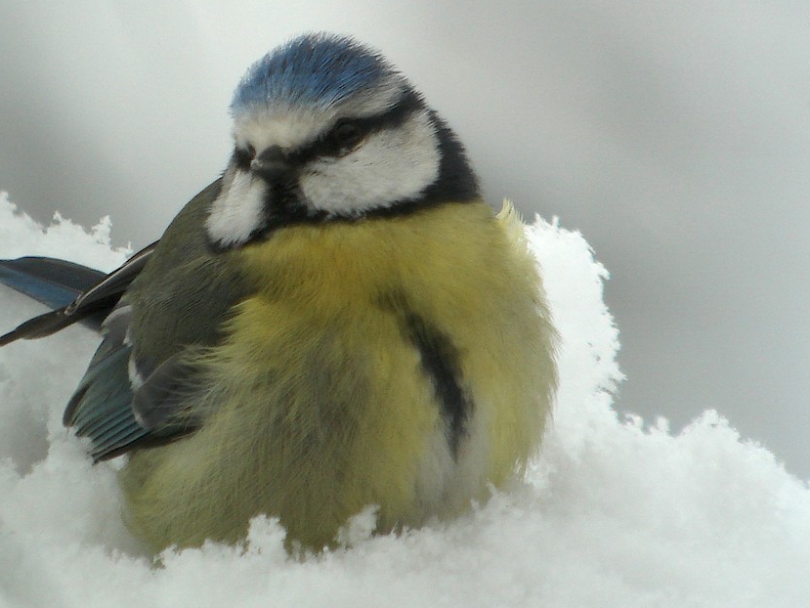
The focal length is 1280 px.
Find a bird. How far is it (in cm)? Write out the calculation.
Pixel: (315, 324)
Edges: (122, 511), (474, 174)
Apparent size = √((474 - 122)² + (511 - 174)²) = 487 px
Actual size ≈ 6.4 cm
Distance = focal length × actual size / apparent size = 1280 × 6.4 / 487 = 16.8 cm
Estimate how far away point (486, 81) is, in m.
0.225
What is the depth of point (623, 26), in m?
0.224
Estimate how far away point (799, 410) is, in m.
0.215
